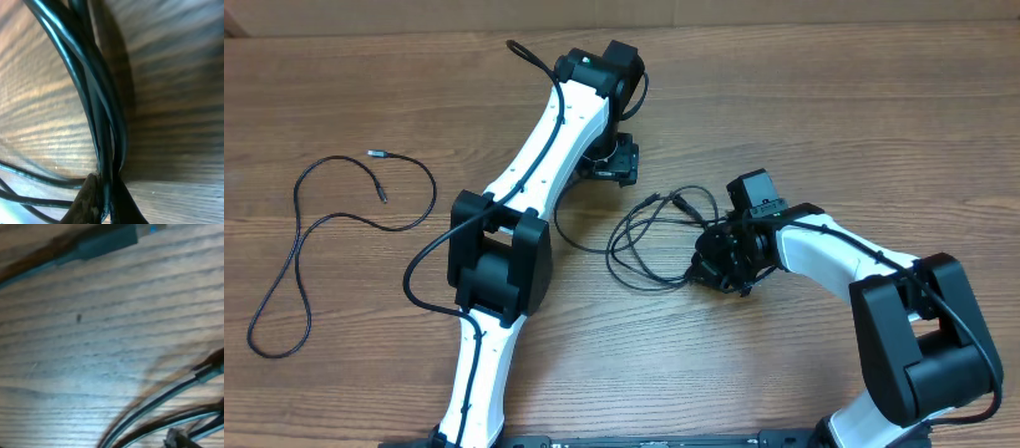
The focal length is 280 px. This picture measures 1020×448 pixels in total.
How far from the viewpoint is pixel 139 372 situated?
16.4cm

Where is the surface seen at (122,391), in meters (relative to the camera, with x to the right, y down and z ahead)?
(0.005, 0.032, 0.168)

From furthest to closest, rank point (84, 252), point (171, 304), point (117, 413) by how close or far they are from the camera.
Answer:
point (117, 413)
point (171, 304)
point (84, 252)

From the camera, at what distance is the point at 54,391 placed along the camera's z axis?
6.44 inches

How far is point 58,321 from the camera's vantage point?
14.5 centimetres

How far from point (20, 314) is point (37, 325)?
0.010 meters

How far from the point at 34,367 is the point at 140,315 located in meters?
0.064

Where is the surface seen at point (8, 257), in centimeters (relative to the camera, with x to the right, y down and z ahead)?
(-4.8, -3.7, 12.8)

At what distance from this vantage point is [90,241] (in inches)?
4.83

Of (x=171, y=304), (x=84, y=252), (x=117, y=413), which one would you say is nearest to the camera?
(x=84, y=252)

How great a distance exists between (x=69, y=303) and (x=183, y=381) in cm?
7.9

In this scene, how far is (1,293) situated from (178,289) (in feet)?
0.282

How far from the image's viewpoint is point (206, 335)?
0.518ft

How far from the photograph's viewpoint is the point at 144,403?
174 mm

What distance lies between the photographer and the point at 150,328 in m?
0.153

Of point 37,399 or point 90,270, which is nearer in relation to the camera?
point 90,270

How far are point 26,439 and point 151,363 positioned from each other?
0.309ft

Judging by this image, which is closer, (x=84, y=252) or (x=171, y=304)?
(x=84, y=252)

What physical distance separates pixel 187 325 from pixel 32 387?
0.091 metres

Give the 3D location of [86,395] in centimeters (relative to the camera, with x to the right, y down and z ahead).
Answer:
(-1.5, 3.5, 16.7)

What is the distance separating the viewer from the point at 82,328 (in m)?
0.148

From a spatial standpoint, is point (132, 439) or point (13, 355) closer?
point (13, 355)

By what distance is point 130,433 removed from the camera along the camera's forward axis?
0.183 m
